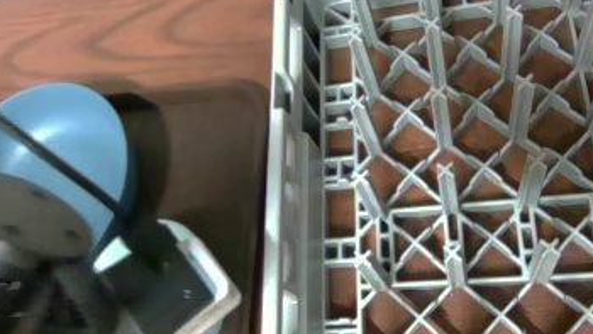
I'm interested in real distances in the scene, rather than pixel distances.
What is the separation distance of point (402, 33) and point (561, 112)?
148mm

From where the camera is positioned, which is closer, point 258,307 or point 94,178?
point 258,307

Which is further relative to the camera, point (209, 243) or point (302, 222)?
point (209, 243)

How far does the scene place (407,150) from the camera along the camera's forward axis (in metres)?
0.434

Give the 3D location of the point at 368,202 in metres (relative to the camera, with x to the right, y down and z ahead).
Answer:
(0.054, 0.027, 0.411)

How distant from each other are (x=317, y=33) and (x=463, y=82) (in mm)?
132

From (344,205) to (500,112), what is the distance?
140mm

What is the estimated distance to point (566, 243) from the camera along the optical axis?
0.358m

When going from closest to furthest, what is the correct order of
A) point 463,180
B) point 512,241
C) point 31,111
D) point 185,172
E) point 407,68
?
point 512,241, point 463,180, point 407,68, point 185,172, point 31,111

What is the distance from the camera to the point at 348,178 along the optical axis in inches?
17.02

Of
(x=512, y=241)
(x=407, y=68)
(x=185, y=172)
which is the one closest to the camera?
(x=512, y=241)

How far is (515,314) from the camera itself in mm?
363

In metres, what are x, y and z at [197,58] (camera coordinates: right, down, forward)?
(-0.096, -0.106, 0.548)

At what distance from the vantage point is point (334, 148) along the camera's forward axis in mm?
452

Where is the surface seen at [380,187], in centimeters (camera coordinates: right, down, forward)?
(6.6, 1.6, 42.7)

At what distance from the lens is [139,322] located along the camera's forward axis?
279 mm

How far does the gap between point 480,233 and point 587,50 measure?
15.6cm

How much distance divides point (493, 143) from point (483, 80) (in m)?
0.054

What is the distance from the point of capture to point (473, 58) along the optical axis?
0.444 m

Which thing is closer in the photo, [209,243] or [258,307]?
[258,307]

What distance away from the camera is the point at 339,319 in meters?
0.391

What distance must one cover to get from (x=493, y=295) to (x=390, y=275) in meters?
0.072

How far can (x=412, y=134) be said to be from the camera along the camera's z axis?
437 mm
